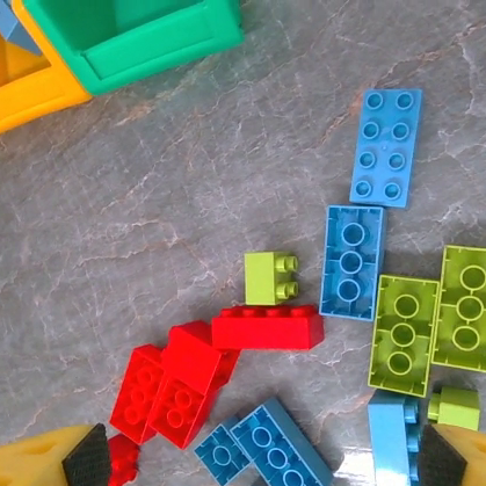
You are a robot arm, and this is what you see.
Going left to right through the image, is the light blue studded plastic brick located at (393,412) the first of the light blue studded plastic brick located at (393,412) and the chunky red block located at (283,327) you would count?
no
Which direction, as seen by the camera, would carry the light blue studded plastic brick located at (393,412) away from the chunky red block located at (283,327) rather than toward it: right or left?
right
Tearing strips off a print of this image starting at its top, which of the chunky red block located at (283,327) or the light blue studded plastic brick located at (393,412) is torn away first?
the chunky red block
